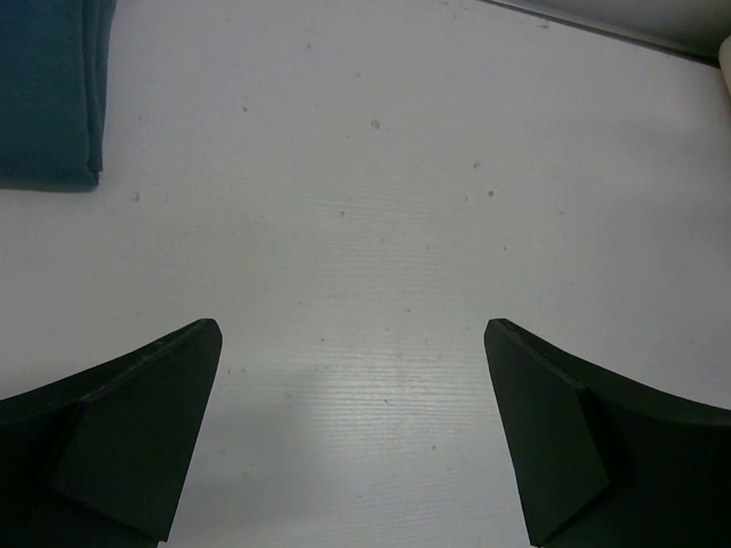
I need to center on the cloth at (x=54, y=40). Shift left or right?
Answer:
left
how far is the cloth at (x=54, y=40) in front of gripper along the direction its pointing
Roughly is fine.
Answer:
roughly 18 cm
